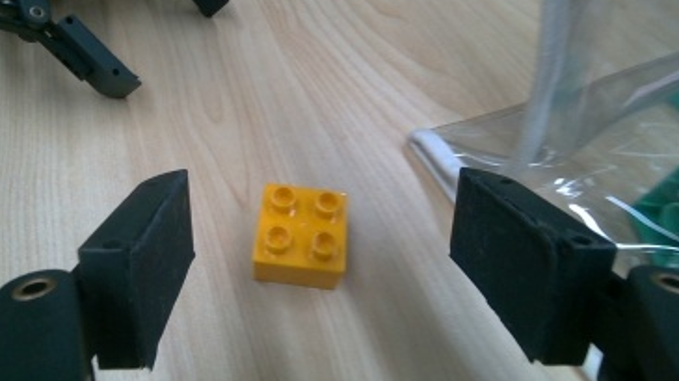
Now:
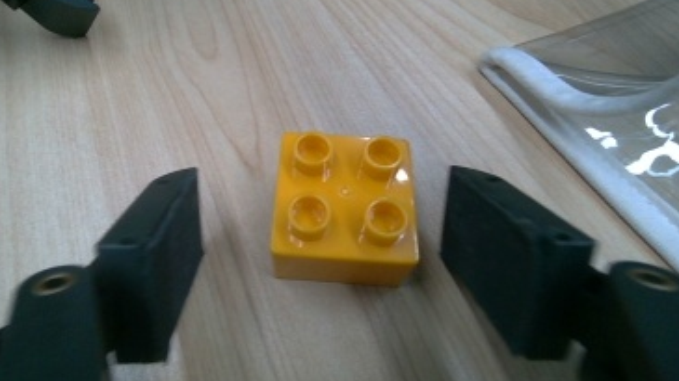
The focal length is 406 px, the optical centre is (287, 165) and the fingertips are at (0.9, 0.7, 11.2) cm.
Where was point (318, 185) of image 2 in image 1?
[286, 219]
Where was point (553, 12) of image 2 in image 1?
[466, 103]
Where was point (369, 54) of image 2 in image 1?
[331, 126]
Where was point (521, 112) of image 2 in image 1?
[433, 176]
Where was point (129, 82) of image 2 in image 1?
[157, 136]
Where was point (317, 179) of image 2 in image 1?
[285, 215]
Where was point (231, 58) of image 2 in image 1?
[232, 122]
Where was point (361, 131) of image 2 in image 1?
[321, 182]
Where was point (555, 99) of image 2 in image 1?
[450, 170]
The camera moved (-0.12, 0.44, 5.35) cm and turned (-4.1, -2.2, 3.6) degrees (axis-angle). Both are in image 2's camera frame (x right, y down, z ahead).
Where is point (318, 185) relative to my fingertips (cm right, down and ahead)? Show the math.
Same point in image 1: (286, 219)
Lens distortion: small
Corrected for the turn = (286, 219) rotated by (4.1, 2.2, -3.6) degrees = (304, 189)
Disparity in x = 304 - 318 = -14 px
Pixels from centre = 304 - 287 = 17 px
Depth = (focal length × move right - pixels from centre × move ahead) / disparity = (406 × (-0.12) - 17 × 5.35) / (-14) = (-48.72 - 90.95) / (-14) = -139.67 / (-14) = 10.0 cm
Right of the camera = (x - centre x) × depth / focal length = (318 - 287) × 10.0 / 406 = 0.8 cm
Down from the camera = (y - centre y) × depth / focal length = (185 - 165) × 10.0 / 406 = 0.5 cm
From the fingertips = (right, down, depth) - fingertips = (0.8, 0.5, 10.0) - (0.9, 0.7, 11.2) = (-0.1, -0.2, -1.2) cm
Would the fingertips close on that exact spot? yes
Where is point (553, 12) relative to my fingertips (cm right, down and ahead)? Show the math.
Same point in image 1: (466, 103)
Lens distortion: small
Corrected for the turn = (466, 103) rotated by (4.1, 2.2, -3.6) degrees = (482, 59)
Disparity in x = 482 - 553 = -71 px
Pixels from centre = 482 - 287 = 195 px
Depth = (focal length × move right - pixels from centre × move ahead) / disparity = (406 × (-0.12) - 195 × 5.35) / (-71) = (-48.72 - 1043.25) / (-71) = -1091.97 / (-71) = 15.4 cm
Right of the camera = (x - centre x) × depth / focal length = (553 - 287) × 15.4 / 406 = 10.1 cm
Down from the camera = (y - centre y) × depth / focal length = (12 - 165) × 15.4 / 406 = -5.8 cm
From the fingertips = (right, down, depth) - fingertips = (10.1, -5.8, 15.4) - (0.9, 0.7, 11.2) = (9.2, -6.5, 4.2) cm
Would the fingertips close on that exact spot? no
